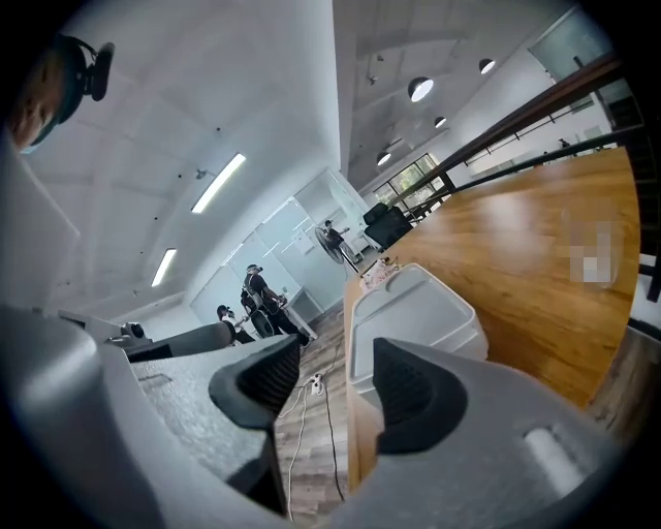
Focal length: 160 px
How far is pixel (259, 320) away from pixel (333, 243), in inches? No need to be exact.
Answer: about 69 inches
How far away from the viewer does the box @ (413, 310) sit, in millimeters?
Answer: about 241 millimeters
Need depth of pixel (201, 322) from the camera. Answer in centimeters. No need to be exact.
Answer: about 369 centimeters
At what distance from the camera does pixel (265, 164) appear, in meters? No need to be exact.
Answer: about 2.82 meters
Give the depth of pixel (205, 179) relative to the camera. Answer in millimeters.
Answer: about 2249 millimeters
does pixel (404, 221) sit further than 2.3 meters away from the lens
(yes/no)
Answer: no
